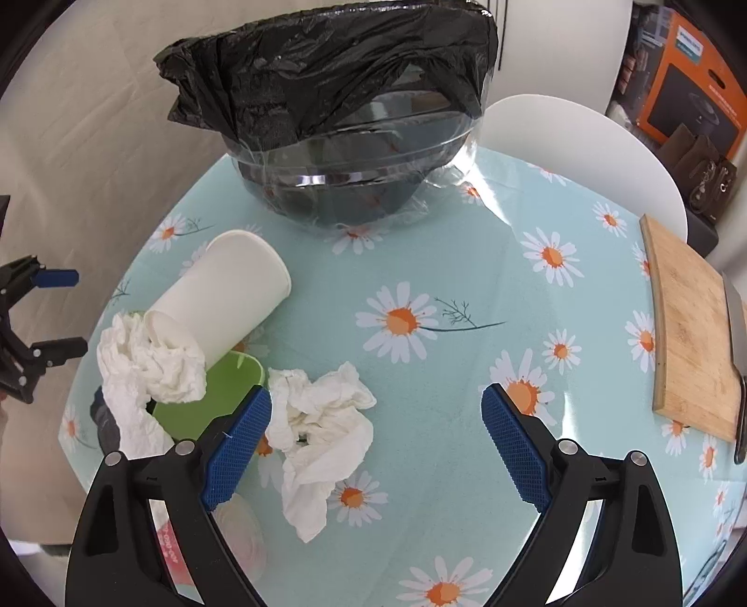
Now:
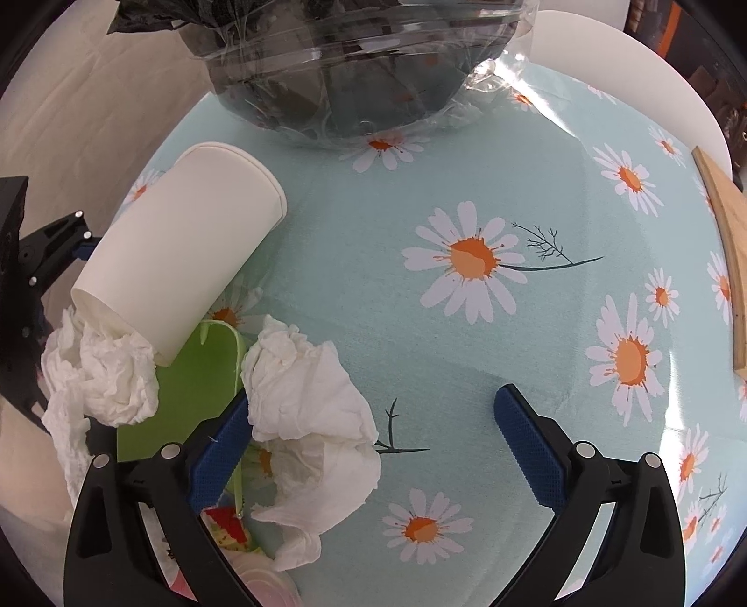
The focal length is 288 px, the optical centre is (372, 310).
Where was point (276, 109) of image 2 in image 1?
[284, 208]
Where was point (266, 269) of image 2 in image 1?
[268, 315]
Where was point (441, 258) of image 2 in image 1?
[380, 320]
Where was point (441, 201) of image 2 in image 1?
[387, 281]
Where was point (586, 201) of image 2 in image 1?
[500, 279]
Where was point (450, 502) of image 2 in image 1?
[372, 478]
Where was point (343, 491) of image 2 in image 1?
[301, 450]
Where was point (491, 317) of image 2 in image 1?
[408, 360]
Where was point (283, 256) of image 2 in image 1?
[279, 308]
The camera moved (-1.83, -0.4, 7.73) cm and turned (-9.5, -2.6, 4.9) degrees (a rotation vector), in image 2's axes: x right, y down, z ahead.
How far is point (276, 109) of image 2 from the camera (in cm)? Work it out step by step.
Same point in image 1: (284, 208)
Lens distortion: too large to triangulate
Estimated depth ≈ 11.4 cm
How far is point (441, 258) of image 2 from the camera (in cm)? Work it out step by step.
Same point in image 1: (380, 320)
Lens distortion: small
Corrected for the turn = (380, 320) rotated by (9.5, 2.6, -4.9) degrees = (392, 271)
Disparity in x = 392 − 441 = -49 px
Pixels from centre = 392 − 372 = 20 px
Depth = (focal length × move right − pixels from centre × move ahead) ÷ disparity = (288 × (-1.83) − 20 × 7.73) ÷ (-49) = (-527.04 − 154.6) ÷ (-49) = -681.64 ÷ (-49) = 13.9 cm
